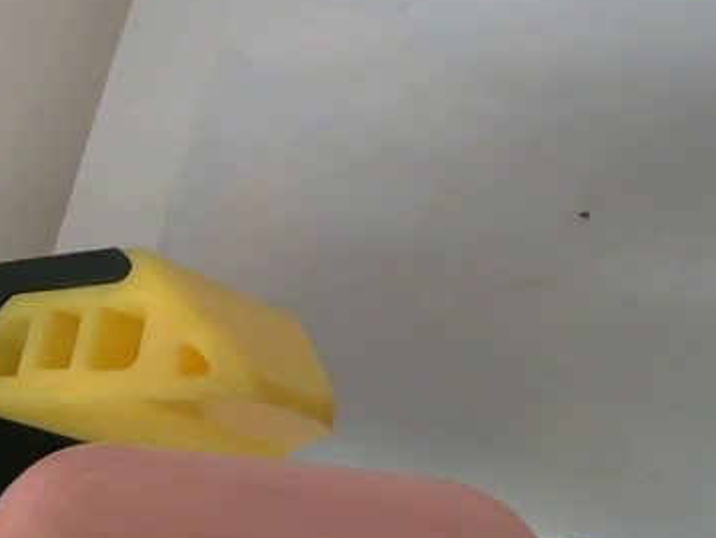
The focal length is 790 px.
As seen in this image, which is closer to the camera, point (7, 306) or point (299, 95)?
point (7, 306)

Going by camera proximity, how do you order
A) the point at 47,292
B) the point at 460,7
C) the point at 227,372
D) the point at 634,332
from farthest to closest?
the point at 460,7
the point at 634,332
the point at 47,292
the point at 227,372

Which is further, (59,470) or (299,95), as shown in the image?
(299,95)

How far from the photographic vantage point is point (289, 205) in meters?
0.387

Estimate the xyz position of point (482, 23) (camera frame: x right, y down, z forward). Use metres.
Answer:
(0.048, -0.097, 0.323)

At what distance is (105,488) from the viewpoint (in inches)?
2.73

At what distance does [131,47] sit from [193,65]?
0.440 feet

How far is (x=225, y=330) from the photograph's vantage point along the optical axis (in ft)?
0.343

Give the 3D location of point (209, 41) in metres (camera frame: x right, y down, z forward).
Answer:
(-0.098, -0.149, 0.512)

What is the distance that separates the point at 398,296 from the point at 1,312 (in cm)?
20.2

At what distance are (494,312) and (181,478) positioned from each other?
213 mm

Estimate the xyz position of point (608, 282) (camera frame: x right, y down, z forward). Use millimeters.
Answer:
(75, 4, 248)

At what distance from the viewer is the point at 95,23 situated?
2.320ft

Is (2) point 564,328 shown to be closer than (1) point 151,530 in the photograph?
No

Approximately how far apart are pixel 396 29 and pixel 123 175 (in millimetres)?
274

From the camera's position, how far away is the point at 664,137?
9.77 inches

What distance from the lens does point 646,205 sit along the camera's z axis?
246mm

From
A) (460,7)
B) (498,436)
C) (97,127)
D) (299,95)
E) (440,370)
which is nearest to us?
(498,436)

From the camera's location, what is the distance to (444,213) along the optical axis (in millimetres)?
308

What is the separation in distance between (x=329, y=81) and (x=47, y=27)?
40.7 cm

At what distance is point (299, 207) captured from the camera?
1.246 ft

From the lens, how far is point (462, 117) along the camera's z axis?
0.315 m

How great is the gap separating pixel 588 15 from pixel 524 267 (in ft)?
0.297
